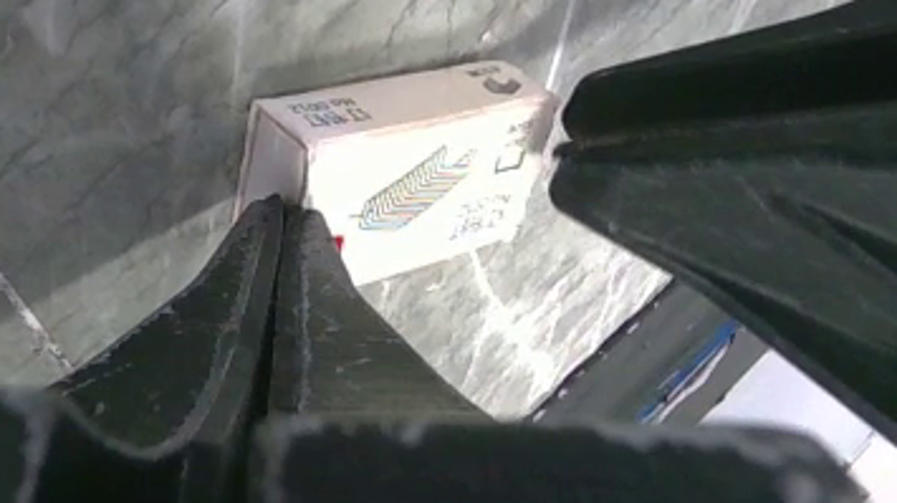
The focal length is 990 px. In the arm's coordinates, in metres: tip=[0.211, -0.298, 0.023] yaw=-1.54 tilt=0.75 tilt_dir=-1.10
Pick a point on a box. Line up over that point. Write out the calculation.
Box: pixel (418, 165)
Where the gripper would land: (245, 188)
Offset right in the image ≈ 0.023 m
Offset up in the image ≈ 0.003 m
Image right, in the arm's axes = (cos(yaw), sin(yaw)) = (cos(-1.54), sin(-1.54)) = (0.031, -1.000)
Image up, in the arm's axes = (-sin(yaw), cos(yaw)) = (1.000, 0.031)
Move = offset right × image right + offset up × image up = 0.023 × (0.031, -1.000) + 0.003 × (1.000, 0.031) = (0.004, -0.023) m
Target = tip + move = (0.211, -0.298) + (0.004, -0.023) = (0.215, -0.321) m
Distance to move = √(0.004² + (-0.023)²) = 0.023 m
Already lined up (within 0.02 m)? 0.023 ≥ 0.02, so no
